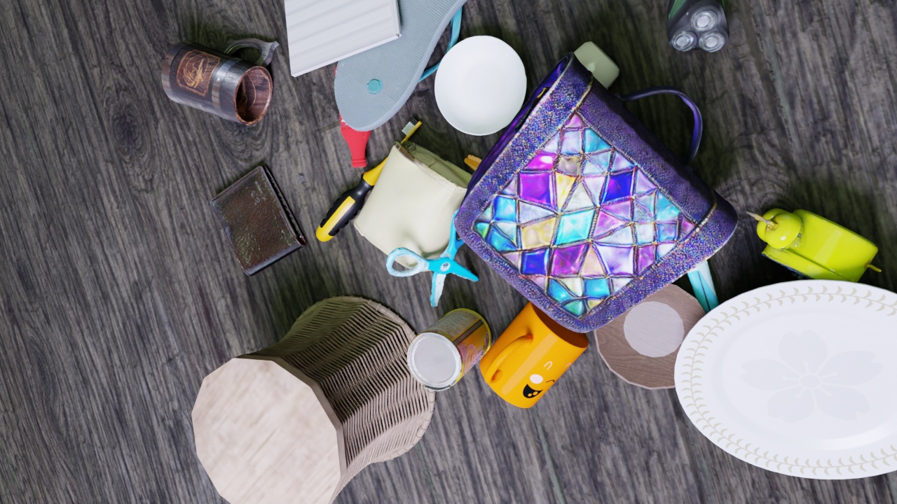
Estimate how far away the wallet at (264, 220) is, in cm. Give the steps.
Edge pixels: (235, 181), (278, 261)
Real size ~ 11.9 cm
Size in the image = sqrt((278 - 235)**2 + (261 - 181)**2) = 91 px
Focal length ~ 640 px
Distance from the camera = focal length * real size / size in the image = 640 * 11.9 / 91 = 83.7 cm
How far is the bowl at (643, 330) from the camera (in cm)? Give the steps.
Edge pixels: (611, 371), (705, 312)
Real size ~ 11.7 cm
Size in the image = sqrt((705 - 611)**2 + (371 - 312)**2) = 111 px
Distance from the camera = focal length * real size / size in the image = 640 * 11.7 / 111 = 67.5 cm
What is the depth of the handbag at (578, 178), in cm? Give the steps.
Edge pixels: (538, 84), (714, 255)
Real size ~ 22.9 cm
Size in the image = sqrt((714 - 538)**2 + (255 - 84)**2) = 245 px
Distance from the camera = focal length * real size / size in the image = 640 * 22.9 / 245 = 59.8 cm
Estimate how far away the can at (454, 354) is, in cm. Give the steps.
Edge pixels: (415, 379), (481, 315)
Real size ~ 10.3 cm
Size in the image = sqrt((481 - 415)**2 + (379 - 315)**2) = 92 px
Distance from the camera = focal length * real size / size in the image = 640 * 10.3 / 92 = 71.7 cm
